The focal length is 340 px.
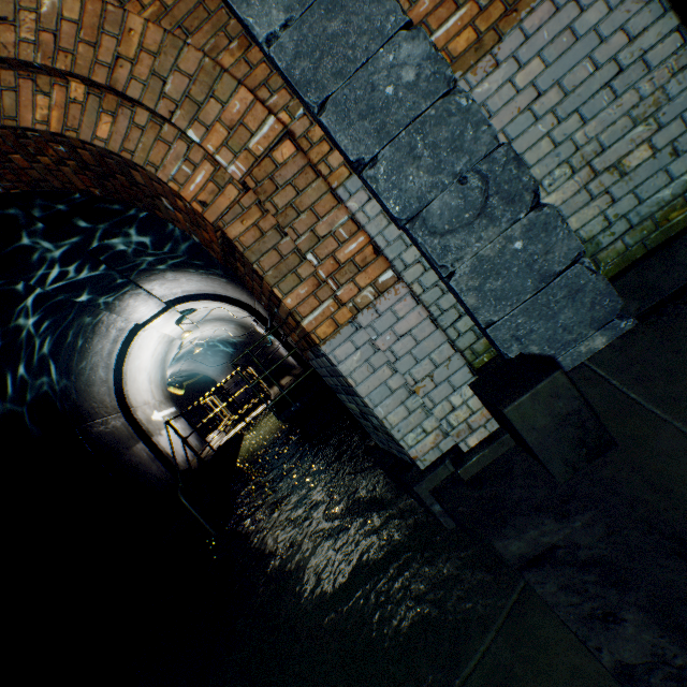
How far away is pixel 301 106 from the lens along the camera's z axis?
2025 mm

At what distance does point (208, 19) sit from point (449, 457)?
3.00 metres

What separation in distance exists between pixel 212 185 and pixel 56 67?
97 centimetres

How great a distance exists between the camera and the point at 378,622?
2303 mm

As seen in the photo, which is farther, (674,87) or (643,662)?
(674,87)

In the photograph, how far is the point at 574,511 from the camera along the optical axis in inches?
61.0

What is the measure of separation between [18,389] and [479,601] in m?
6.87

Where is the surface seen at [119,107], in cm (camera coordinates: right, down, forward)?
(-132, -139, 203)

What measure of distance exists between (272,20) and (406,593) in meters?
3.37

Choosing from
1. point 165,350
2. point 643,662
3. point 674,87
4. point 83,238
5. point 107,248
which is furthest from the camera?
point 165,350

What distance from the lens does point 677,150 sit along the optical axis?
186 cm

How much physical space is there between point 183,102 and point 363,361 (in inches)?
71.3

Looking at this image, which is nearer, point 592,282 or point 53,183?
point 592,282

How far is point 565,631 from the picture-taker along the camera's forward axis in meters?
1.39

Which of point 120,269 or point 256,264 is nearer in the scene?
point 256,264

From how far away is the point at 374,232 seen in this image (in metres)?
2.12

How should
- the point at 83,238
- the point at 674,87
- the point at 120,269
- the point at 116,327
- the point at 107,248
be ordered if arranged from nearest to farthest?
the point at 674,87 < the point at 83,238 < the point at 107,248 < the point at 120,269 < the point at 116,327

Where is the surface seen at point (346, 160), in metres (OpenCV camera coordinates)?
(0.02, -1.07, 2.02)

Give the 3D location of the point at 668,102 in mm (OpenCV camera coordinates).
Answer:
(1714, -1272, 1813)

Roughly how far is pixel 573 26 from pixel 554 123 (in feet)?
1.48

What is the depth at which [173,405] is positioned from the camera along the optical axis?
13.4 m

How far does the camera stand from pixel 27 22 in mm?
1841

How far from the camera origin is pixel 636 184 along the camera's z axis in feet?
6.34
